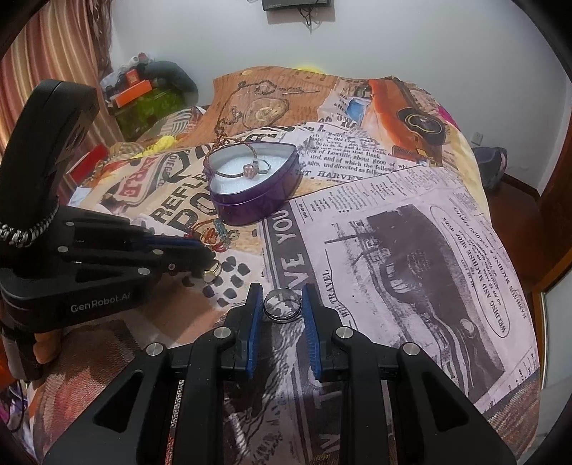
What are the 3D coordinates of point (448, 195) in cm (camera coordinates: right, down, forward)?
(18.3, -4.5, 18.4)

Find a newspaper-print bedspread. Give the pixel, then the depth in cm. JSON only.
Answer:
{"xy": [393, 250], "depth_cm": 15.0}

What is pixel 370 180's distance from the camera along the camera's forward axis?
21.3 centimetres

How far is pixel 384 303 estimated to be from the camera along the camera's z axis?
0.13 m

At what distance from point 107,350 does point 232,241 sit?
5.08 inches

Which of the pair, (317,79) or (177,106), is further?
(177,106)

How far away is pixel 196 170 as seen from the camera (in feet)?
0.88

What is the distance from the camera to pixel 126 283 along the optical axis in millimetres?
82

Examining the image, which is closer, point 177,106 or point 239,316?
point 239,316

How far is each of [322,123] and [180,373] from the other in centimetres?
42.9

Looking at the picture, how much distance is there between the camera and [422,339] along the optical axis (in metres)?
0.10

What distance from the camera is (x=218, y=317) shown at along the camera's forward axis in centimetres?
12.6

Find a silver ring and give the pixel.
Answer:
(281, 306)

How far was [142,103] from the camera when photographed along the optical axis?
3.685ft

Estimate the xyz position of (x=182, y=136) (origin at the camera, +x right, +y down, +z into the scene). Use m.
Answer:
(-0.431, -0.450, 0.855)

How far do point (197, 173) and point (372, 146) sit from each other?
0.23m

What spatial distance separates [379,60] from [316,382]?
1.48 meters

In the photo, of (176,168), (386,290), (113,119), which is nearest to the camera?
(386,290)

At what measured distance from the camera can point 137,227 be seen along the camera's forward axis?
146 millimetres
